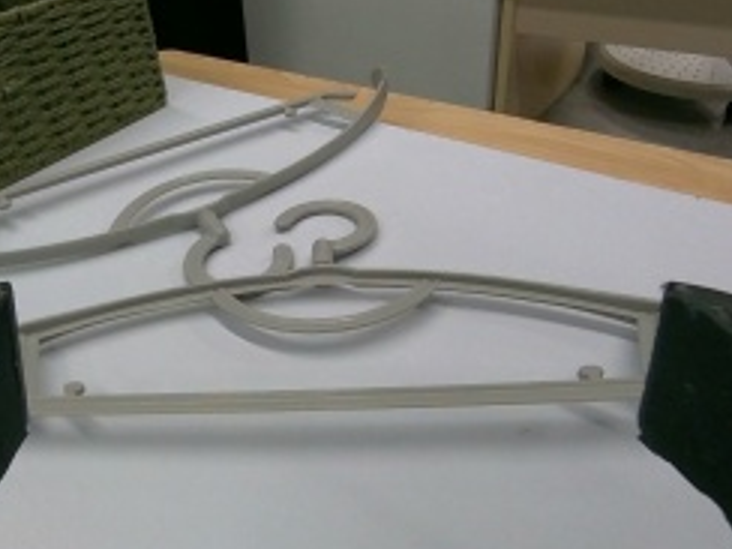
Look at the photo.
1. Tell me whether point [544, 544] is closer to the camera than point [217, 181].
yep
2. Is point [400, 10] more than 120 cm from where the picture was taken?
yep
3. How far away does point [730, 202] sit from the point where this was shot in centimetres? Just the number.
43.4
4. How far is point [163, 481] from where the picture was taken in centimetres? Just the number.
26.3
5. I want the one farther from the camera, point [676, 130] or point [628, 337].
point [676, 130]
